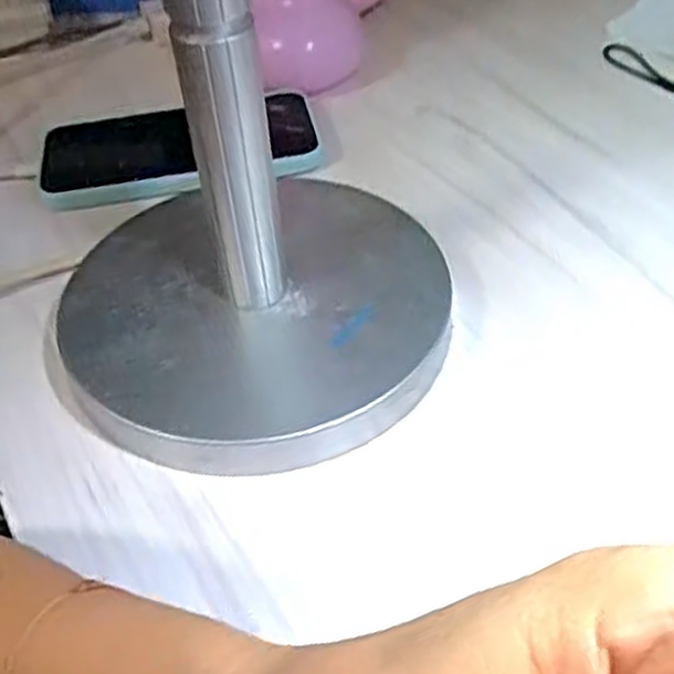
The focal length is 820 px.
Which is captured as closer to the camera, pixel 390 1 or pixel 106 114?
pixel 106 114

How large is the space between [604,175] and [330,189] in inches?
6.17

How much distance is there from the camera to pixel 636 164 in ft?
1.54

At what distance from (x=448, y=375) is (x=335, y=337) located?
56 mm

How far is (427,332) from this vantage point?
354 millimetres

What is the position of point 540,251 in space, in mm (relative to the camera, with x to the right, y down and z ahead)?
(106, -45, 425)

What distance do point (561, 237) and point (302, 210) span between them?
0.14 m

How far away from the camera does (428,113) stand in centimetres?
52.8

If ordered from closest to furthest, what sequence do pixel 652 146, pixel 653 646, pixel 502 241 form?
pixel 653 646
pixel 502 241
pixel 652 146

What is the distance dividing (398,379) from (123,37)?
42.8 centimetres

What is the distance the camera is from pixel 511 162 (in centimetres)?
48.4

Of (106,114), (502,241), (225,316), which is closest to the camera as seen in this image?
(225,316)

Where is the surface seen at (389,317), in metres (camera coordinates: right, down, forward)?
(0.023, -0.008, 0.361)

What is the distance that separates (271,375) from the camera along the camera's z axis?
1.117 feet

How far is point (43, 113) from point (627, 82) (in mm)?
384

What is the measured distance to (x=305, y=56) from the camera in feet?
1.81

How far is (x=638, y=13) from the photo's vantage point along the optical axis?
606 mm

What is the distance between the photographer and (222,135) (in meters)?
0.32

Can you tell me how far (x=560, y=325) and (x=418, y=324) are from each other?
8.2 centimetres

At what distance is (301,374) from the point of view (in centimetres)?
33.8

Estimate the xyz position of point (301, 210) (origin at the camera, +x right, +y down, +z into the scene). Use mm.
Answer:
(-18, -65, 428)

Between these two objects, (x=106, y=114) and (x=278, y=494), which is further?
(x=106, y=114)

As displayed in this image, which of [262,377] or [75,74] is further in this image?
[75,74]
